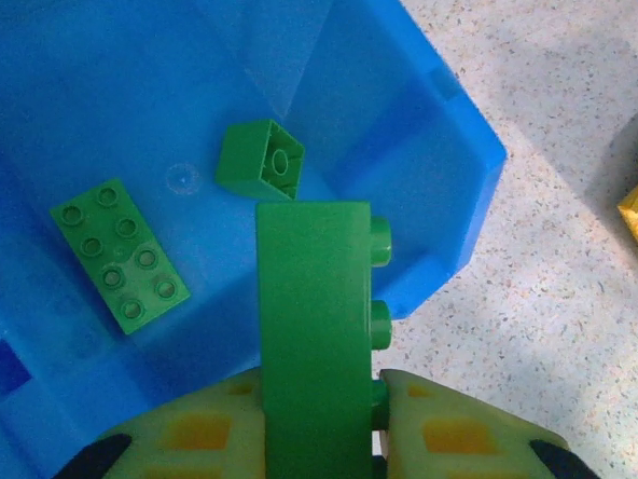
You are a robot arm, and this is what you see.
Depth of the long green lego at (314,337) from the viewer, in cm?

Roughly 7.0 cm from the viewpoint.

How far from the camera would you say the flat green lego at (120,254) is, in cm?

I'd estimate 18.2 cm.

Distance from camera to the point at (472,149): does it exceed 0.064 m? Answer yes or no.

Yes

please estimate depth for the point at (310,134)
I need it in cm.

Looks like 21.6 cm.

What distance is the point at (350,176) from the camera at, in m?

Depth: 0.207 m.

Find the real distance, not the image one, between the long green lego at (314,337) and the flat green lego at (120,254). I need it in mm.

That's roughly 141 mm.

